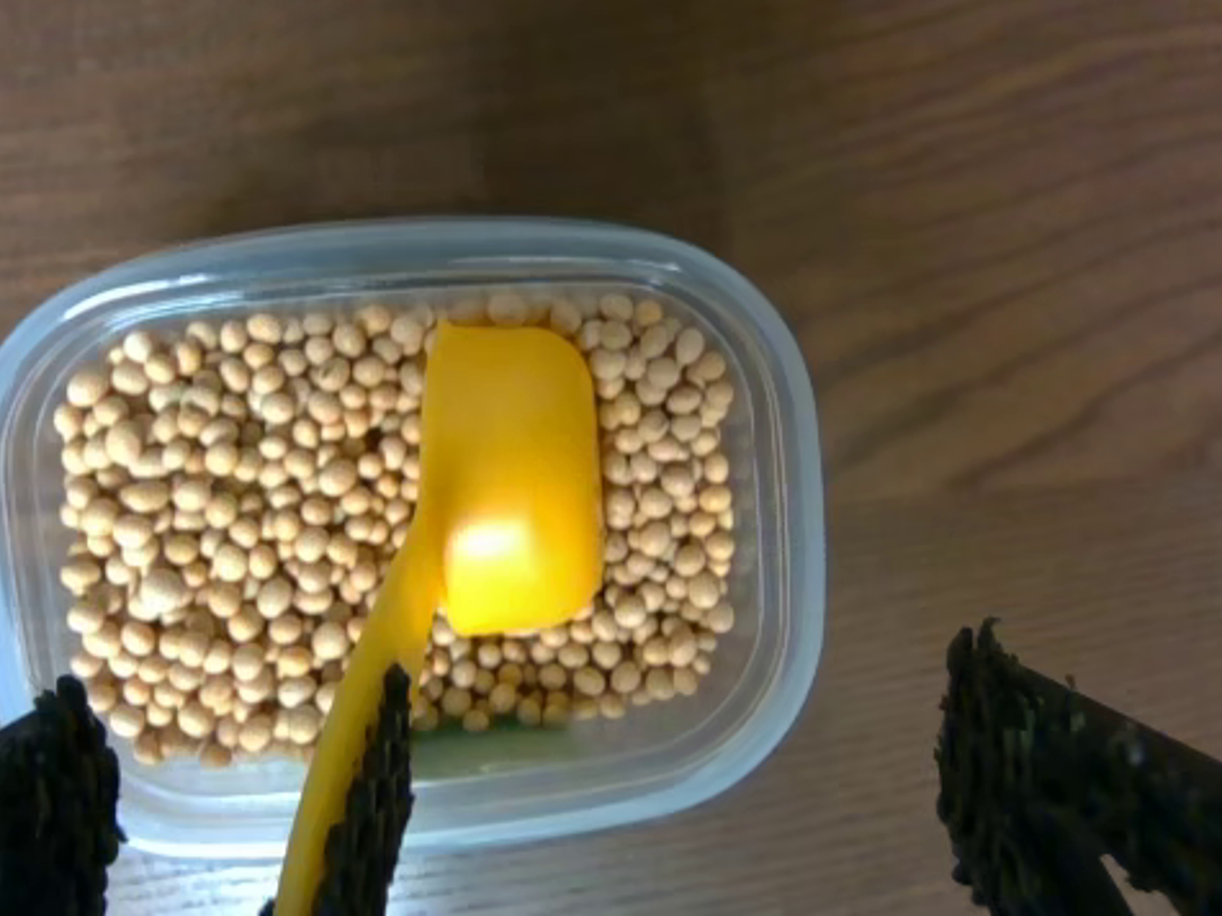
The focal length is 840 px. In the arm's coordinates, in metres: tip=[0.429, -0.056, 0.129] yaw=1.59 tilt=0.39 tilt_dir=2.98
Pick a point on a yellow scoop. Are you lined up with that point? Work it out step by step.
Yellow scoop: pixel (500, 551)
Where the gripper would land: (478, 617)
Gap right in the picture ~ 0.003 m
Gap up in the picture ~ 0.014 m
Picture right, in the arm's axes = (cos(yaw), sin(yaw)) = (cos(1.59), sin(1.59)) = (-0.019, 1.000)
Picture up, in the arm's axes = (-sin(yaw), cos(yaw)) = (-1.000, -0.019)
Move = gap right * picture right + gap up * picture up = 0.003 * (-0.019, 1.000) + 0.014 * (-1.000, -0.019) = (-0.014, 0.003) m
New position = tip + move = (0.429, -0.056) + (-0.014, 0.003) = (0.415, -0.053) m
Length of the move = sqrt((-0.014)**2 + 0.003**2) = 0.014 m
Lined up (within 0.02 m)? 0.014 < 0.02, so yes
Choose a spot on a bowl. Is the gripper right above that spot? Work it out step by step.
Bowl: pixel (518, 786)
Where the gripper would land: (478, 617)
Gap right in the picture ~ 0.008 m
Gap up in the picture ~ -0.036 m
Picture right, in the arm's axes = (cos(yaw), sin(yaw)) = (cos(1.59), sin(1.59)) = (-0.019, 1.000)
Picture up, in the arm's axes = (-sin(yaw), cos(yaw)) = (-1.000, -0.019)
Move = gap right * picture right + gap up * picture up = 0.008 * (-0.019, 1.000) + (-0.036) * (-1.000, -0.019) = (0.036, 0.009) m
New position = tip + move = (0.429, -0.056) + (0.036, 0.009) = (0.465, -0.047) m
Length of the move = sqrt(0.036**2 + 0.009**2) = 0.037 m
Lined up (within 0.02 m)? 0.037 >= 0.02, so no
